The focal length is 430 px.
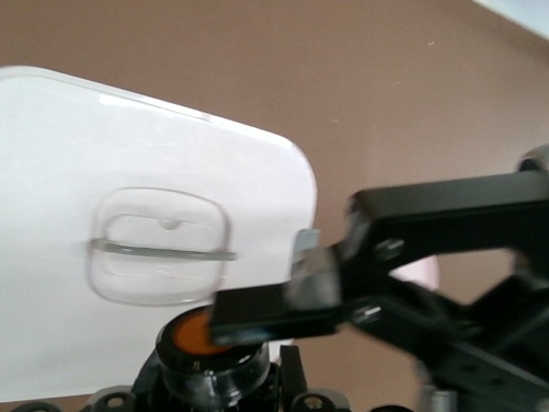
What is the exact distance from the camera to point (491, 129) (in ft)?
3.17

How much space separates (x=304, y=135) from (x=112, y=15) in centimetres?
29.9

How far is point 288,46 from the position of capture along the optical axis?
609 mm

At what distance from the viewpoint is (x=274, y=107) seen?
0.60 m

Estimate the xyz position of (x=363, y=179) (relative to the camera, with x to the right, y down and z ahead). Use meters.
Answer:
(0.147, -0.044, 0.719)

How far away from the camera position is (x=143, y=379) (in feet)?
0.42

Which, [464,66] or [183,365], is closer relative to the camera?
[183,365]

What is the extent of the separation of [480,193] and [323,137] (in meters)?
0.54

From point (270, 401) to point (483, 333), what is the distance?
0.07 metres

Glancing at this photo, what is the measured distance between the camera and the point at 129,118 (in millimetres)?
326

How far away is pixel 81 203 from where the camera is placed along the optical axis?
1.005ft

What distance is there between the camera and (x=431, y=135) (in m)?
0.83

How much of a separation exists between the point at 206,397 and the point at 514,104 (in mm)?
1113

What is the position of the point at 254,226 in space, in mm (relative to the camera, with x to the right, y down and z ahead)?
(-19, 20, 405)

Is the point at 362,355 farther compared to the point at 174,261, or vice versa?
the point at 362,355

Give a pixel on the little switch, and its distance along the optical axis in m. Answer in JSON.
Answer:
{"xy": [209, 342], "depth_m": 0.123}

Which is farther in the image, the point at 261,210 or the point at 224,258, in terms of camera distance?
the point at 261,210

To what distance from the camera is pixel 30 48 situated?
0.41 meters
